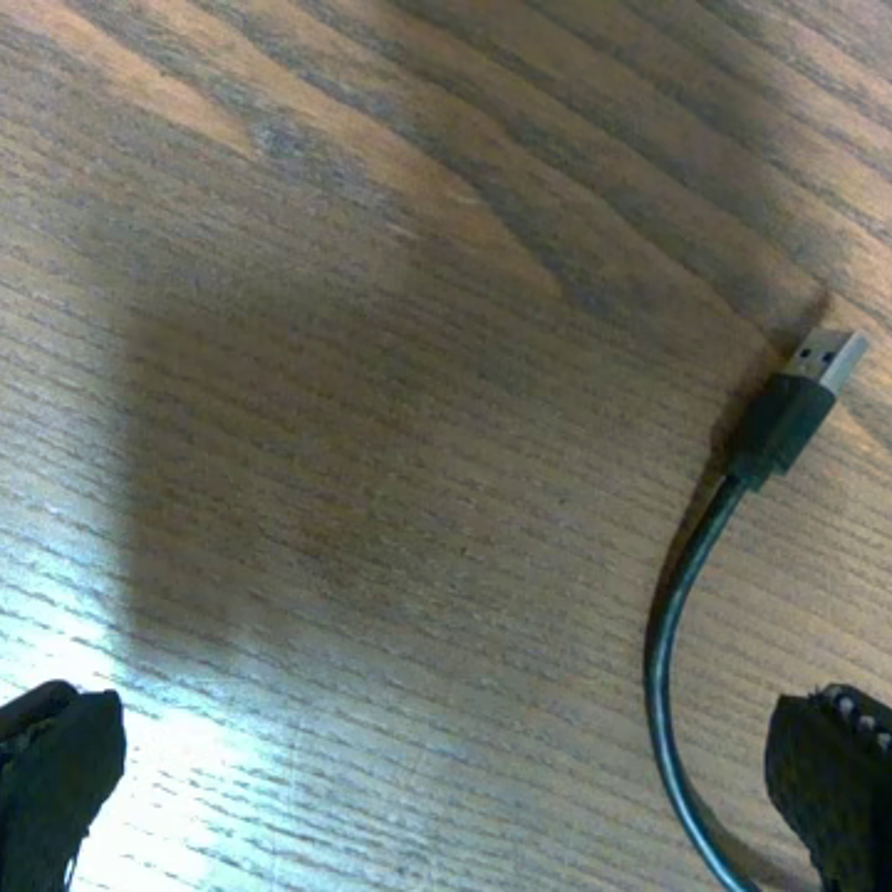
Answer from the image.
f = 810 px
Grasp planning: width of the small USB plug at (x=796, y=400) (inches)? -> 0.5in.
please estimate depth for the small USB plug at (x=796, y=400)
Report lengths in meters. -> 0.154m.
